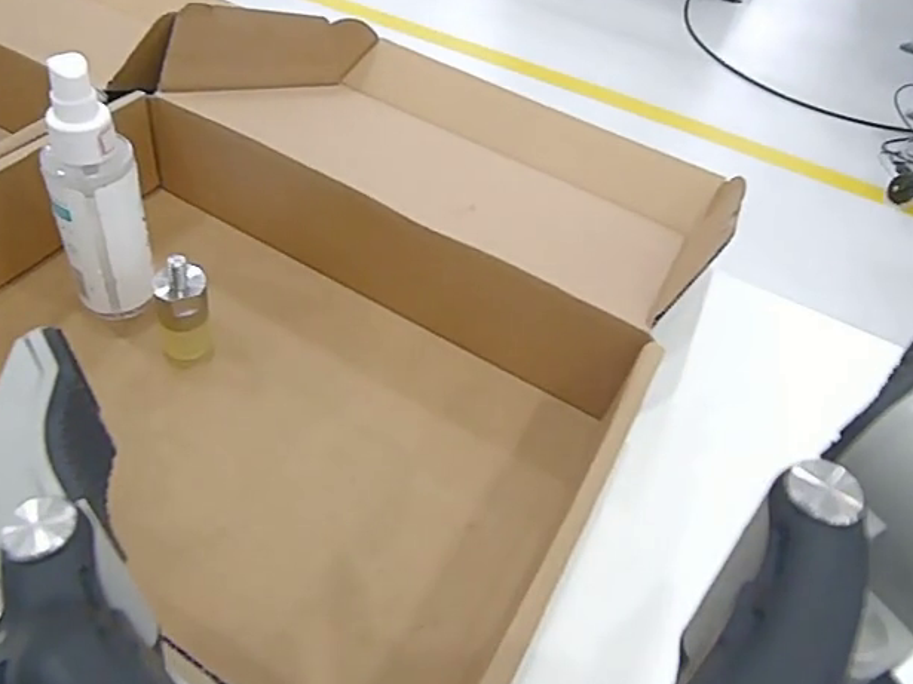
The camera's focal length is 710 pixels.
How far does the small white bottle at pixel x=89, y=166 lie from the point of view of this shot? 32.1 cm
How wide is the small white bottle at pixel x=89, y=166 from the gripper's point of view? 4.0 cm
